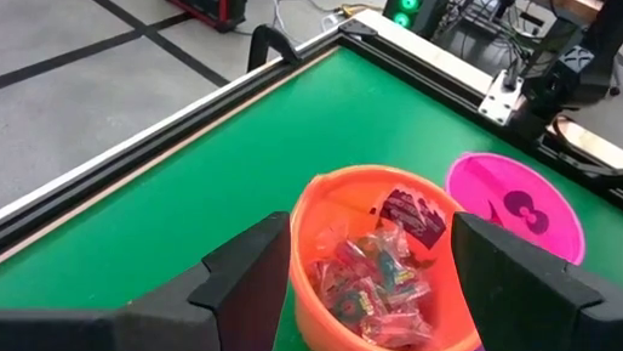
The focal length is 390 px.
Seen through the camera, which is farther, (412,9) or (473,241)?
(412,9)

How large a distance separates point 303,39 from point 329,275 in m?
2.220

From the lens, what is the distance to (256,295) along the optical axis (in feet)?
0.254

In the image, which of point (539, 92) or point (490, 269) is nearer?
point (490, 269)

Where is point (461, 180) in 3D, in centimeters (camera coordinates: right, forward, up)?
(16.7, 42.6, -0.5)

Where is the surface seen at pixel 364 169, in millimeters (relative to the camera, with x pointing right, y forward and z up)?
(47, 343, 5)

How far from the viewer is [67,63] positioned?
1.830m

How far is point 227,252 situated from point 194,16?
2472 mm

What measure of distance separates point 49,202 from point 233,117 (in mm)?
234

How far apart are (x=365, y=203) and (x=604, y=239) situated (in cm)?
40.9

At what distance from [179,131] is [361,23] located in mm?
447

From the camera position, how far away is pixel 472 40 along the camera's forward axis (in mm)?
2566

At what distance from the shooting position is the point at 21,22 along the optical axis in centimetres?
195.4

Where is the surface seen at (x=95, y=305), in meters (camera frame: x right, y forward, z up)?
(-0.191, 0.364, -0.115)

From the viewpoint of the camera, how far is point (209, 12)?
7.098 ft

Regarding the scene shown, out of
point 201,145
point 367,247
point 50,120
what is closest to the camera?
point 367,247

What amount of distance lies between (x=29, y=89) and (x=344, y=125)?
166.8 centimetres

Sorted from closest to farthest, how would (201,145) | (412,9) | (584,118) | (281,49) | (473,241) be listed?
(473,241) → (201,145) → (281,49) → (412,9) → (584,118)

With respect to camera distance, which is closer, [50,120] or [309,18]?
[50,120]

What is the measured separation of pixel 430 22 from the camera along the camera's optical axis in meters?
1.972

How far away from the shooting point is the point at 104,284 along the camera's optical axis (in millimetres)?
377

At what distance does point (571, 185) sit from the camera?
0.597 m

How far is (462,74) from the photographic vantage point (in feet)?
2.441
